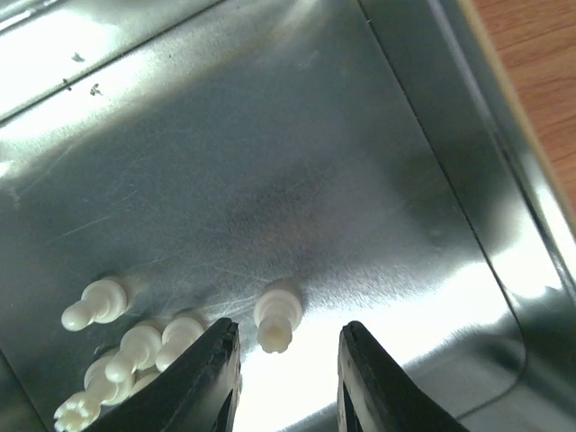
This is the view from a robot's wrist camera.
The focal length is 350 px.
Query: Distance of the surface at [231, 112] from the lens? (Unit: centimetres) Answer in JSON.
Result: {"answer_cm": 12.9}
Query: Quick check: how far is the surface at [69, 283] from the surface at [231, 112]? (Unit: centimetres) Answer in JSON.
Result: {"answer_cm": 8.9}
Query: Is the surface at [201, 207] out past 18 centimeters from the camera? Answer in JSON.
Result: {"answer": false}
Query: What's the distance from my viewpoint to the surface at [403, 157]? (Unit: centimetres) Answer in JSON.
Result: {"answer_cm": 13.0}
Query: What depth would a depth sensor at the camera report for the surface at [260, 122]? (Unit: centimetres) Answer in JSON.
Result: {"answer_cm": 13.0}
